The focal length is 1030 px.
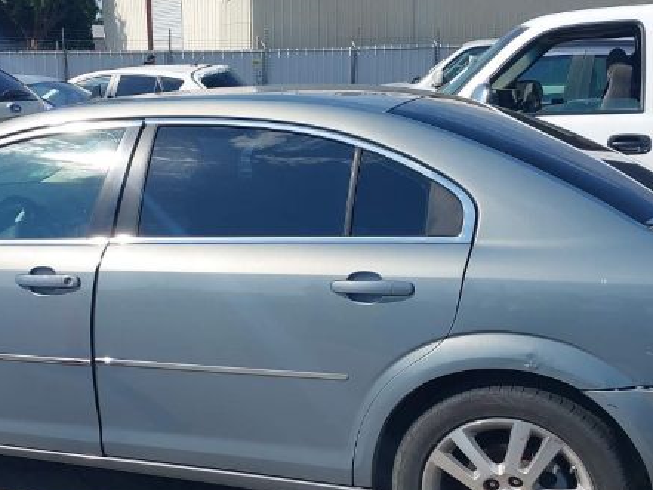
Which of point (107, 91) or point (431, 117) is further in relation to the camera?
point (107, 91)

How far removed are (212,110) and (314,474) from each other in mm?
1381

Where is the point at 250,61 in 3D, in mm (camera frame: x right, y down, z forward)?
(-1839, -4446, 25114)

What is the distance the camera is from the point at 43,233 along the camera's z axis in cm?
390

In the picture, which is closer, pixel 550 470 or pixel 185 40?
pixel 550 470

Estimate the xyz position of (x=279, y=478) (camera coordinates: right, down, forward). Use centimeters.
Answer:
(-17, 83, 366)

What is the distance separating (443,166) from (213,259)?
85 centimetres

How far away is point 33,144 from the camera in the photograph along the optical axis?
4.01 meters

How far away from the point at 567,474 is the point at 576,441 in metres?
0.16

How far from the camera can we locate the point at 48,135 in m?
3.99

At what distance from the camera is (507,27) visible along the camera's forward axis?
34.3m

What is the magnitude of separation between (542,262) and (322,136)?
90 centimetres

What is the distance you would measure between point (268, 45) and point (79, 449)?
27746 mm

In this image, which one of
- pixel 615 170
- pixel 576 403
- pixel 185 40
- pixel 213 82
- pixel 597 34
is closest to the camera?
pixel 576 403

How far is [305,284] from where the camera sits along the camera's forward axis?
11.4ft

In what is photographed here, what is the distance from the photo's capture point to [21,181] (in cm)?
402

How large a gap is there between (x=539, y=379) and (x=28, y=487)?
7.61 ft

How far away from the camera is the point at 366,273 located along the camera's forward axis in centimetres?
344

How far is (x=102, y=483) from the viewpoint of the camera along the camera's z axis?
444 cm

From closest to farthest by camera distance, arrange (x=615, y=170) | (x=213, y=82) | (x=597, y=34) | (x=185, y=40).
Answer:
(x=615, y=170)
(x=597, y=34)
(x=213, y=82)
(x=185, y=40)

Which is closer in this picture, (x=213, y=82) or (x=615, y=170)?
(x=615, y=170)

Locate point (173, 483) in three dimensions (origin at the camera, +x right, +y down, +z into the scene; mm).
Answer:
(-665, 1039, 4457)

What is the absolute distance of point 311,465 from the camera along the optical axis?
3594 mm
